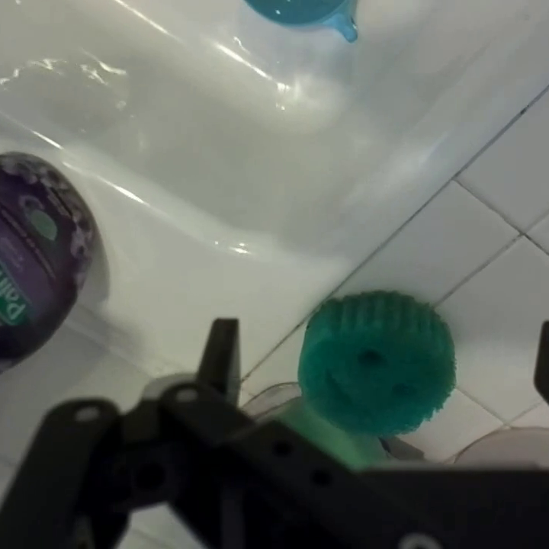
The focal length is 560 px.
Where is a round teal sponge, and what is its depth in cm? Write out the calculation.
Position in the image: (377, 351)
Edge pixels: (299, 364), (454, 364)
Span in the image = 454 - 299 = 155 px
Actual span ≈ 9.4 cm
Distance from the camera = focal length · actual span / span in the image = 560 · 9.4 / 155 = 34.0 cm
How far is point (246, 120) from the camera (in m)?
0.48
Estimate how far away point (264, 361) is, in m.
0.40
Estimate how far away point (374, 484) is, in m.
0.08
